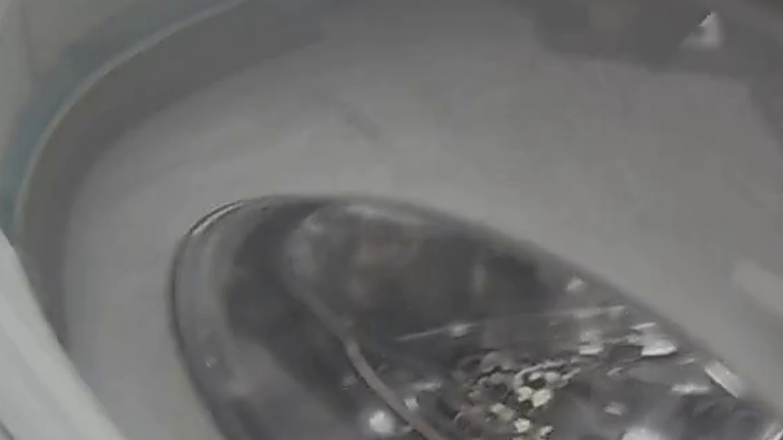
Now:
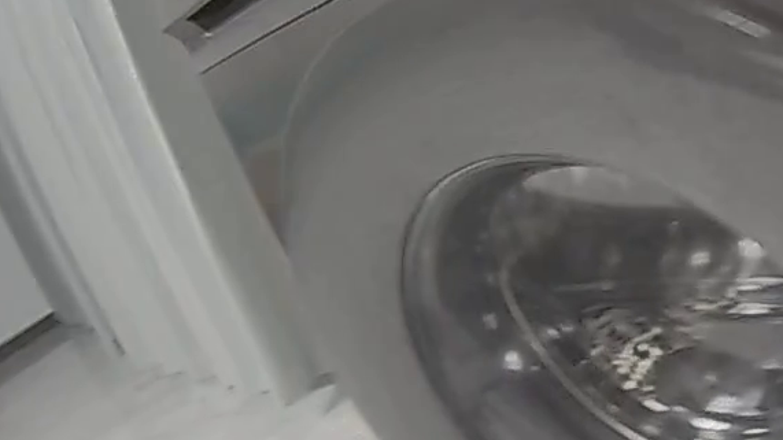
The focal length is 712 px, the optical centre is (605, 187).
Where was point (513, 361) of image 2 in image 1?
[380, 423]
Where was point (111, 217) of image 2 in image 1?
out of view
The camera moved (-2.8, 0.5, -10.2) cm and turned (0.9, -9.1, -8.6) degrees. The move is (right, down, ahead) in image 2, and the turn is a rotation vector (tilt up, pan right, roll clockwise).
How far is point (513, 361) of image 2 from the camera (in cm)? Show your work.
Match in image 1: (380, 423)
Lens distortion: too large to triangulate
Estimated depth: about 49.8 cm
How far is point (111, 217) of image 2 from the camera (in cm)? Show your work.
Match in image 1: out of view, so can't triangulate
Estimated depth: about 161.9 cm
